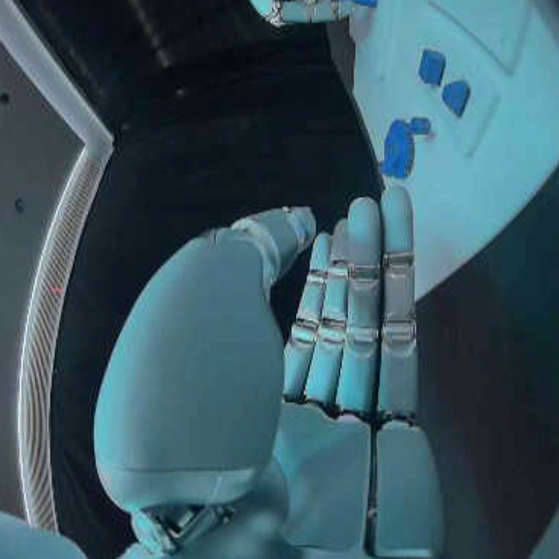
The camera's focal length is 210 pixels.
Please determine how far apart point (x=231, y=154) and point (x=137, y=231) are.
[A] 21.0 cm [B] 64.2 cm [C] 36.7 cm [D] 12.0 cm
[B] 64.2 cm
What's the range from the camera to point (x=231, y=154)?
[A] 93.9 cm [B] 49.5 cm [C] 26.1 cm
[A] 93.9 cm
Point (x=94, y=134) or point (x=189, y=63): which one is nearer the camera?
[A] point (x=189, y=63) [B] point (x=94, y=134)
[A] point (x=189, y=63)
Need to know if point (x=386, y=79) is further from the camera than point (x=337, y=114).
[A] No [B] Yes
[A] No
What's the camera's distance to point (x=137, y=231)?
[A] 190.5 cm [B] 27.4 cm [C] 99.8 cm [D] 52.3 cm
[C] 99.8 cm
